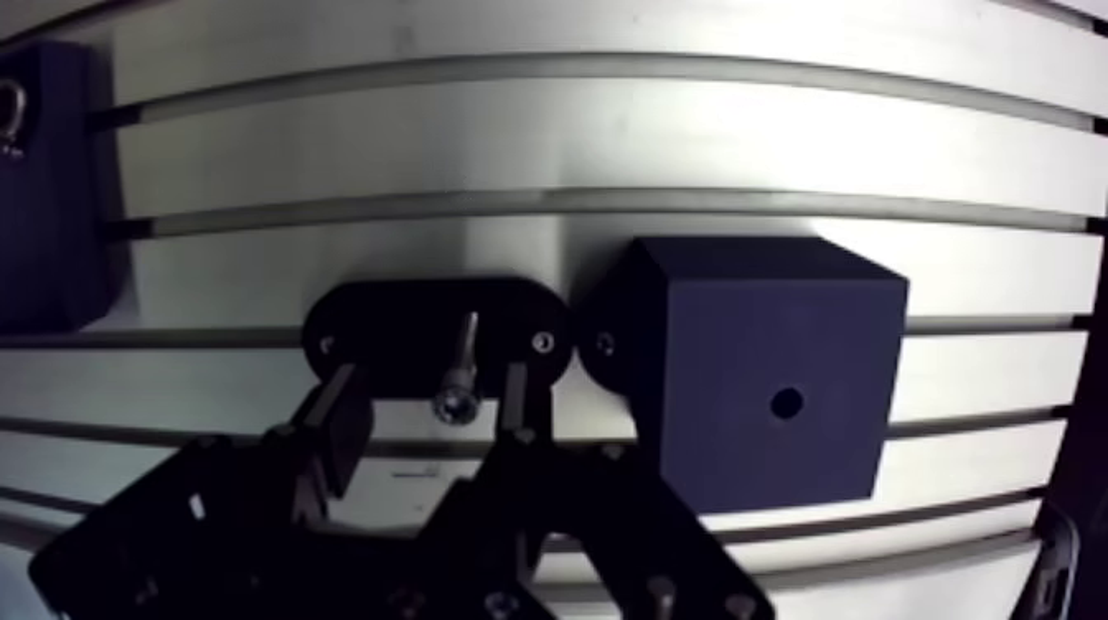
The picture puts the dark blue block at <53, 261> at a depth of 22.9 centimetres.
